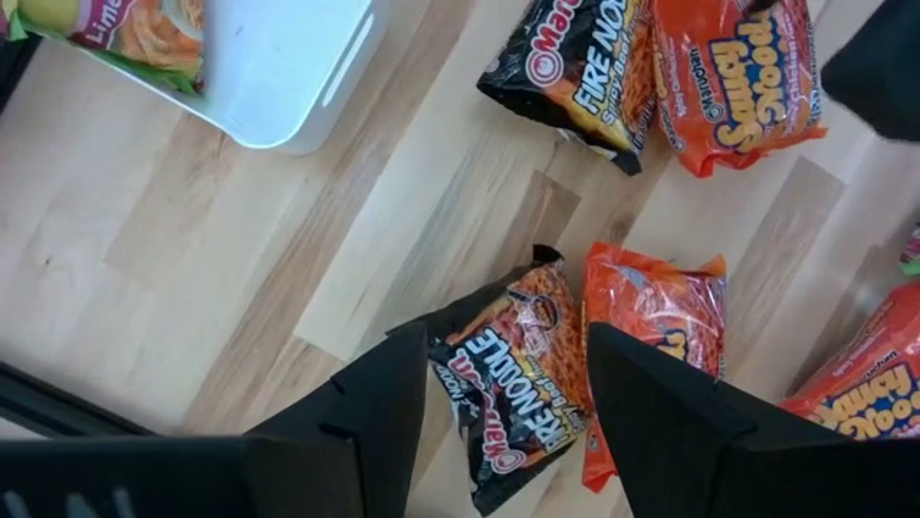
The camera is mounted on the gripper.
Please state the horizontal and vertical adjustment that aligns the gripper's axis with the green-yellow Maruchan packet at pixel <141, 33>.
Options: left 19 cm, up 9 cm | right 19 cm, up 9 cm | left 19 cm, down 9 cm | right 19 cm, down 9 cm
left 19 cm, up 9 cm

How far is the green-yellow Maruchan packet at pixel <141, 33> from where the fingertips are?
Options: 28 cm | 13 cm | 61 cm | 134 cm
28 cm

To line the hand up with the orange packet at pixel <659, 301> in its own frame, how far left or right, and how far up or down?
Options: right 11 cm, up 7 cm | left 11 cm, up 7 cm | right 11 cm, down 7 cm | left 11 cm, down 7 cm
right 11 cm, down 7 cm

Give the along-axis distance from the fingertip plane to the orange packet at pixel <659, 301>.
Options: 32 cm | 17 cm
17 cm

